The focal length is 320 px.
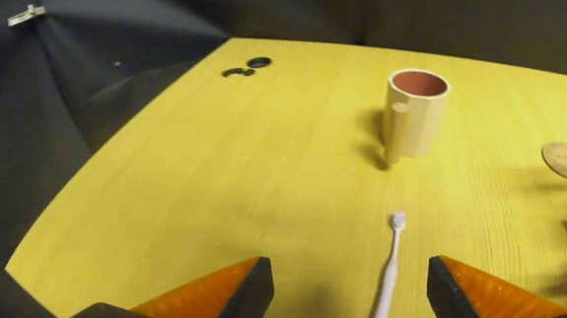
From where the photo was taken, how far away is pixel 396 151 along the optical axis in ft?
1.14

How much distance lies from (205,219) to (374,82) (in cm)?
38.3

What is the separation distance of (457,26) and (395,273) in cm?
54.5

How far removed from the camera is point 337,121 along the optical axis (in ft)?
1.45

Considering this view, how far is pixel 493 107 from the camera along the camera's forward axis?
1.431 feet

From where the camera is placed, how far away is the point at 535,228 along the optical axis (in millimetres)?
260

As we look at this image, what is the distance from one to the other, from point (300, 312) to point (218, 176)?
0.659 feet

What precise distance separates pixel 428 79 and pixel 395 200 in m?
0.18

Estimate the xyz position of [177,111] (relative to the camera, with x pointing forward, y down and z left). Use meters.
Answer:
(0.490, -0.081, 0.176)

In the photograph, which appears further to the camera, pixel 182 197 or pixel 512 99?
pixel 512 99

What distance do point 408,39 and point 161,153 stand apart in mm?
528

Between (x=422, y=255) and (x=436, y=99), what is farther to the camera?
(x=436, y=99)

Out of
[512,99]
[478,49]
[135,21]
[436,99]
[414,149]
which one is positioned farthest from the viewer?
[135,21]

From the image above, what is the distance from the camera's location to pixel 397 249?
278 mm

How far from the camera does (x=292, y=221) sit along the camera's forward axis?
318 millimetres

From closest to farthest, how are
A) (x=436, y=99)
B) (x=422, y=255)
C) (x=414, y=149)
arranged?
1. (x=422, y=255)
2. (x=436, y=99)
3. (x=414, y=149)

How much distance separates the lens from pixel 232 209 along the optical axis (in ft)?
1.10

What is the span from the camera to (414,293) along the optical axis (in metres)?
0.24

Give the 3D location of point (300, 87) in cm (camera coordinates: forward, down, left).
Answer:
(52.4, -13.8, -2.6)

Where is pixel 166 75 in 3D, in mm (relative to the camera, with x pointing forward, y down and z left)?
(707, -217, 293)

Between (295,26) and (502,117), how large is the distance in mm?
466

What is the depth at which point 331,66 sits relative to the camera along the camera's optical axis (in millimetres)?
576

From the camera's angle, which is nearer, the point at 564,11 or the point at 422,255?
the point at 422,255
